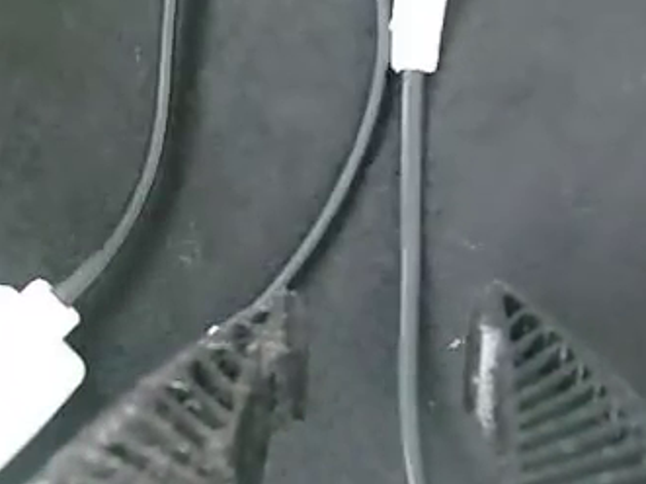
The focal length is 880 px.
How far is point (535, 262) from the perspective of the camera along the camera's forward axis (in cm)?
18.0

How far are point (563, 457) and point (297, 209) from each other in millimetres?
98

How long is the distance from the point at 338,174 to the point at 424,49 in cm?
3.1

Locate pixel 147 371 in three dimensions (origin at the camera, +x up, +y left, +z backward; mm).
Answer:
(-27, 36, -186)

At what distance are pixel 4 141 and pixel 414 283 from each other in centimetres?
9.0

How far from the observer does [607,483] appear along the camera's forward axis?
92 millimetres

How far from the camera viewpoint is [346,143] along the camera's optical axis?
182 millimetres

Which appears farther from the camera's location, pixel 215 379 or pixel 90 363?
pixel 90 363

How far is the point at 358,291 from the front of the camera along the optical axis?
183 mm

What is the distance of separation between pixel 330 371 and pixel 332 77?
6.1 cm

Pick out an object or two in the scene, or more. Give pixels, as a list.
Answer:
- black cord (408, 219)

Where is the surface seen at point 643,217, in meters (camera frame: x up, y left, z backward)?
(0.005, -0.065, -0.178)

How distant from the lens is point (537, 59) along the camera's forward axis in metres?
0.179

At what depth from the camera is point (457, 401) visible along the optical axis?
0.182 m

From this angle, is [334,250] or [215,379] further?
[334,250]

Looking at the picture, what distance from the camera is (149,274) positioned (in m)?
0.186

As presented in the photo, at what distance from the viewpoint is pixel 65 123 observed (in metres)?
0.187
